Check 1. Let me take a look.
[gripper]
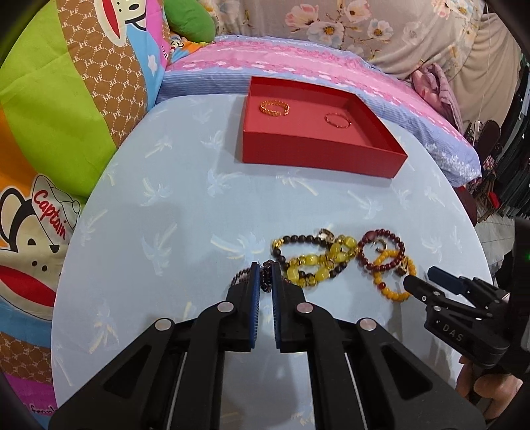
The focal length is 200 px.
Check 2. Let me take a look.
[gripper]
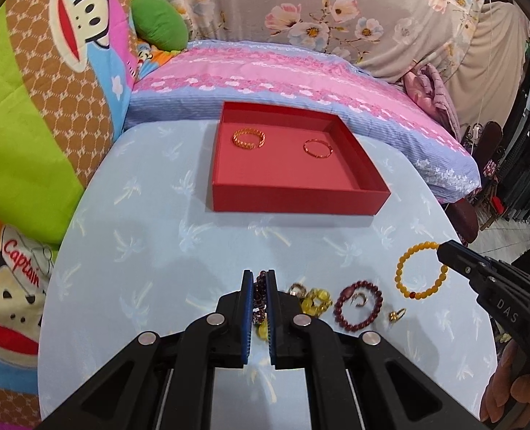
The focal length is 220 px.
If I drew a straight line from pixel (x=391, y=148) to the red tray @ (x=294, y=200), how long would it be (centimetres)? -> 39cm
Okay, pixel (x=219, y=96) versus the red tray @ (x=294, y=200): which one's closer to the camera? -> the red tray @ (x=294, y=200)
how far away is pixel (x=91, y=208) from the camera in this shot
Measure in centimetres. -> 25cm
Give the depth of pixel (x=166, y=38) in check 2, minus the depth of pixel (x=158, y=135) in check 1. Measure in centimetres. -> 32cm
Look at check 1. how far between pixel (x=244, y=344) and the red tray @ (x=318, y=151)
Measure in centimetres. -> 23cm
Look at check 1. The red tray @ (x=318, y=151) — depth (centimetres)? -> 24cm
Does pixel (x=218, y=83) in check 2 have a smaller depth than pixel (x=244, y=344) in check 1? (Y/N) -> N
